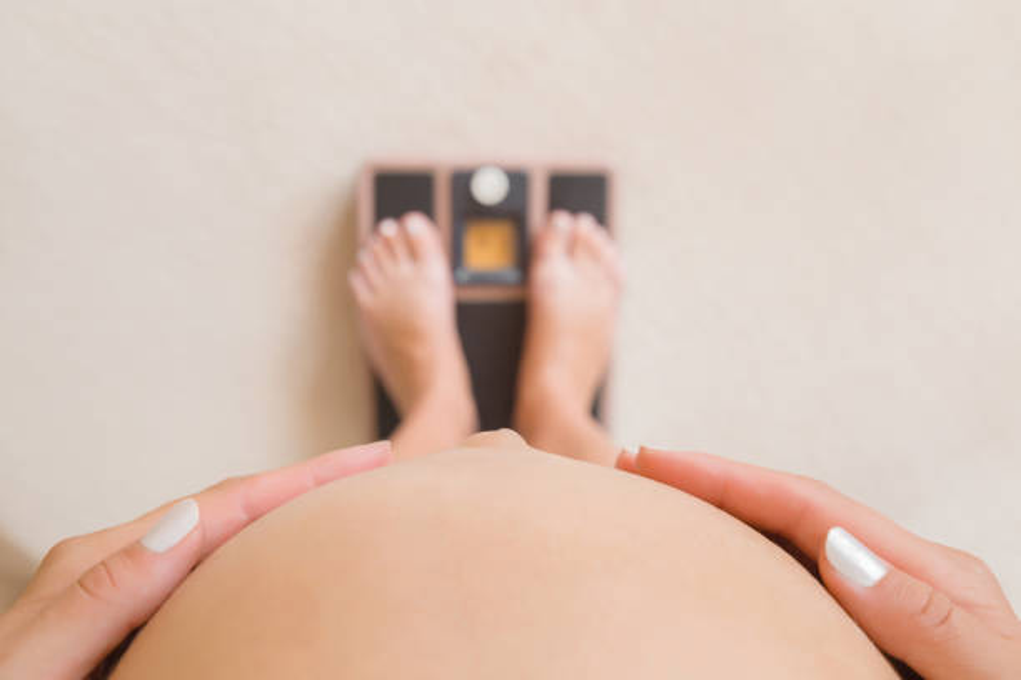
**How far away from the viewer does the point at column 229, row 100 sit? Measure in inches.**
About 34.3 inches.

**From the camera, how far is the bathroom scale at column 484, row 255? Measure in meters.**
About 0.925 meters.

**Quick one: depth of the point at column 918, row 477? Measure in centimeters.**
About 96.8 centimeters.

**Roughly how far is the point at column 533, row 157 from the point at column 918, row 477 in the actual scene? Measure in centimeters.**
About 51.7 centimeters.

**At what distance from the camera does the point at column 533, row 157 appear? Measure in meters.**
About 0.899 meters.

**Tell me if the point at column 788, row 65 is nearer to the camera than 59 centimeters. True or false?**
False.

